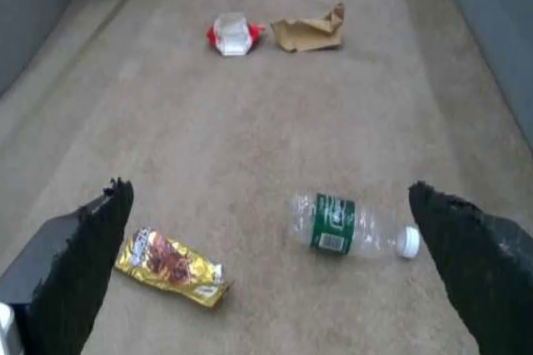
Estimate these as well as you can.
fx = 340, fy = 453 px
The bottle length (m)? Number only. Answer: 0.178
